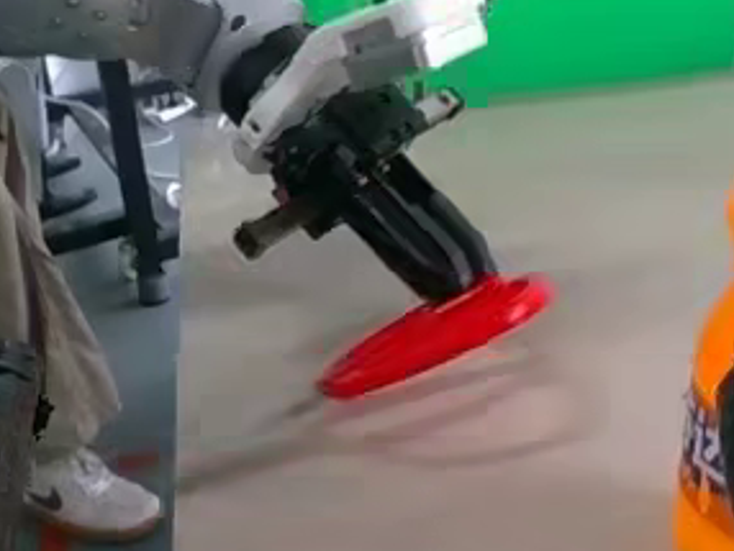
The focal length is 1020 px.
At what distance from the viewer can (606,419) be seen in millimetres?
348

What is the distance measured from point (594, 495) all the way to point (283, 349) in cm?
13.8

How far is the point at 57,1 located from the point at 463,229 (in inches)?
7.40

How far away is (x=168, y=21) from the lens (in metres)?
0.414

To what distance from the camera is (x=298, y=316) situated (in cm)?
41.9

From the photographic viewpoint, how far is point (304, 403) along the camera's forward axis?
366 mm

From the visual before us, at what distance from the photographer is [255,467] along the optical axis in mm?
336

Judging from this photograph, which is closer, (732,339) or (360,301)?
(732,339)

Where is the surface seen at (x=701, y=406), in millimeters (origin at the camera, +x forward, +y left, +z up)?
(262, -84, -33)

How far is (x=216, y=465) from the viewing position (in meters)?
0.337

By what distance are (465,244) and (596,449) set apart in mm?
97

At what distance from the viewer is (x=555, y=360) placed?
1.245ft

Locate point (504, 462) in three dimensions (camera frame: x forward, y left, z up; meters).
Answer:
(0.330, -0.044, -0.061)

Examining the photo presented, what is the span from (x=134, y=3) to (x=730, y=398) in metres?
0.352

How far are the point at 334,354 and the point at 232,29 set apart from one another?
140 mm

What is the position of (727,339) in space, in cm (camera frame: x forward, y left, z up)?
(25.1, -8.6, -1.6)

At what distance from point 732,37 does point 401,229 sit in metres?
0.360

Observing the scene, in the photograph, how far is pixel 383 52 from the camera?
36.1 centimetres

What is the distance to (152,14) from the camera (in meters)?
0.412
